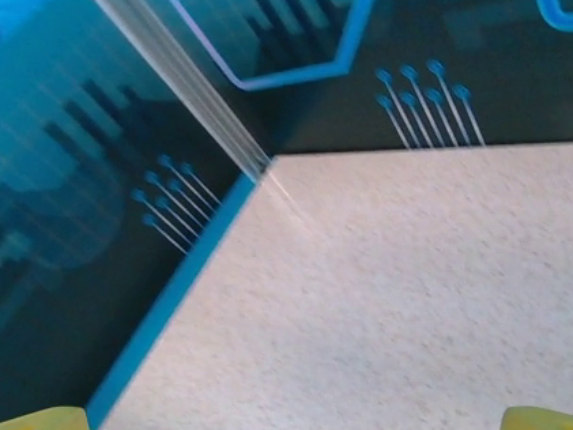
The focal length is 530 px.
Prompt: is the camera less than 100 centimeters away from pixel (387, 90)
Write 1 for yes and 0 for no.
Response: 1

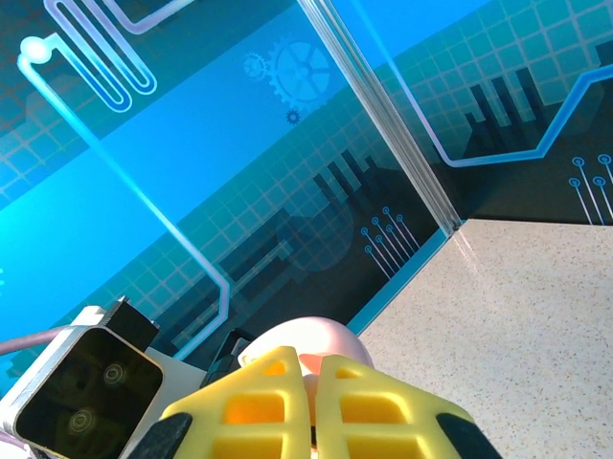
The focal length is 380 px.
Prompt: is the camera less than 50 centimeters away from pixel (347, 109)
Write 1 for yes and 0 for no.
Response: 0

